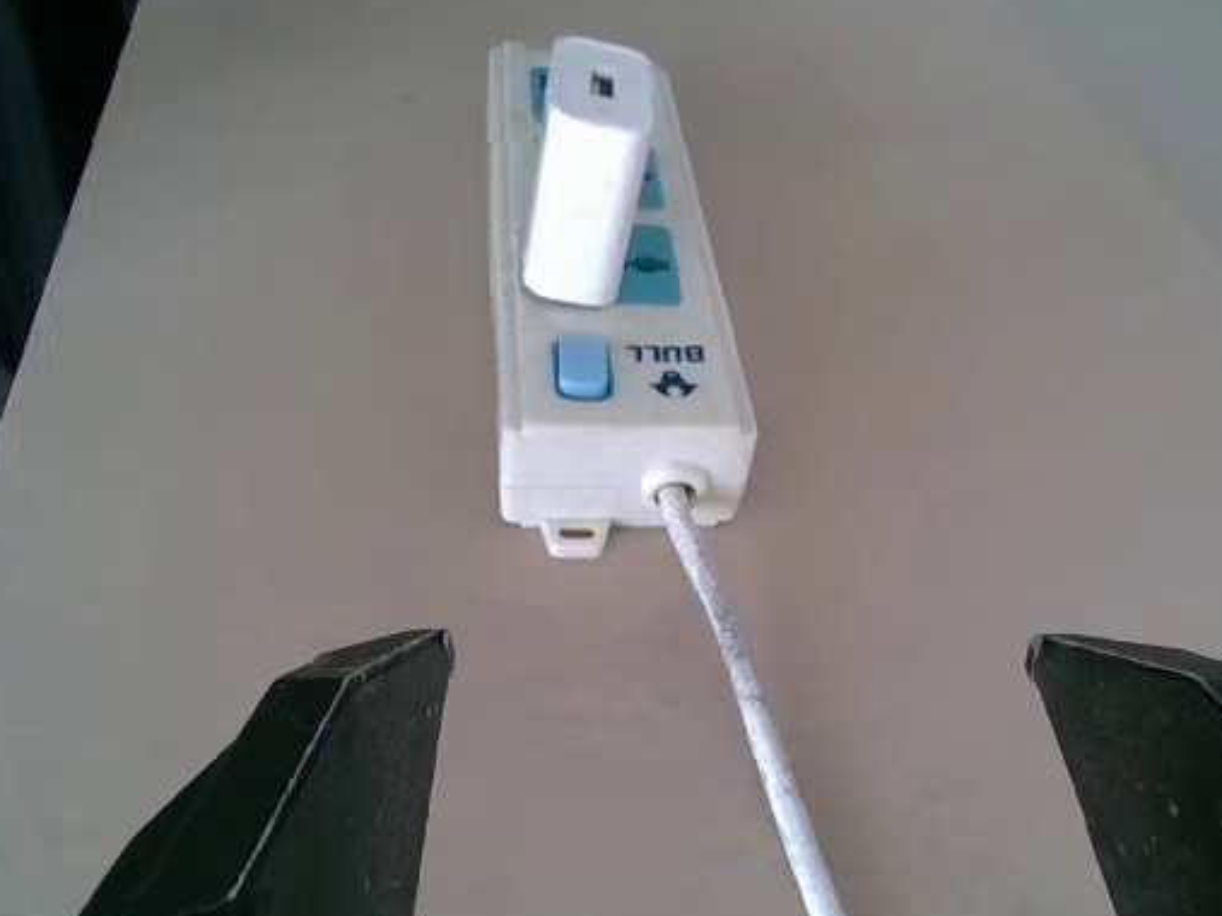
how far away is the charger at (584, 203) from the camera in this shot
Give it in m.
0.21 m.
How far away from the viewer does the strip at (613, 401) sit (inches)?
8 in.
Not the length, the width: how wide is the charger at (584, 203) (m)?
0.02 m.
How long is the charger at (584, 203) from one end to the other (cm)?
6 cm.
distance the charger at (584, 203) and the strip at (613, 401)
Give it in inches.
2 in.
